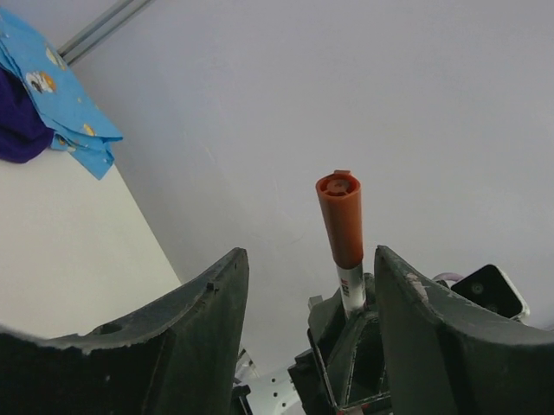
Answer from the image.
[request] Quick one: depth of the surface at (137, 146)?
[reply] 862 millimetres.
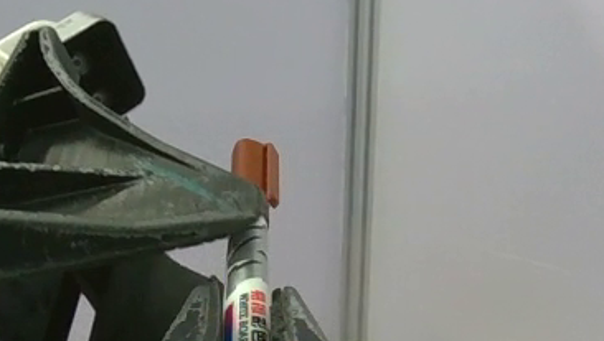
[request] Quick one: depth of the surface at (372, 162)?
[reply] 1021 millimetres.
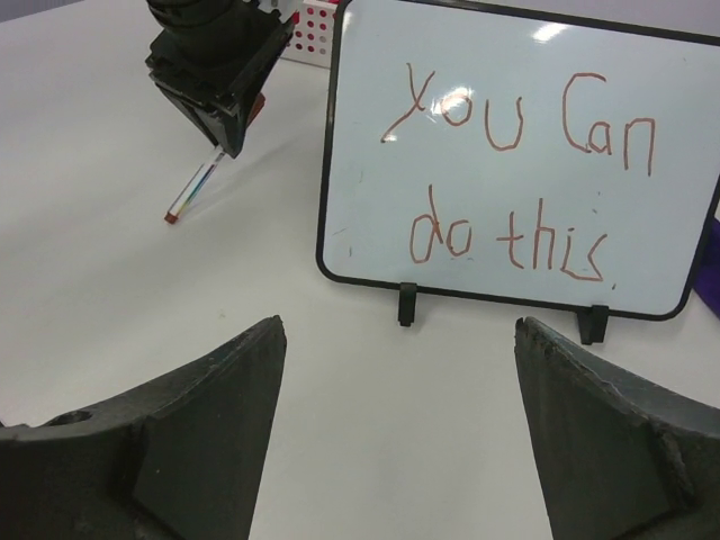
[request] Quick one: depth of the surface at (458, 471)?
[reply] 322 millimetres.
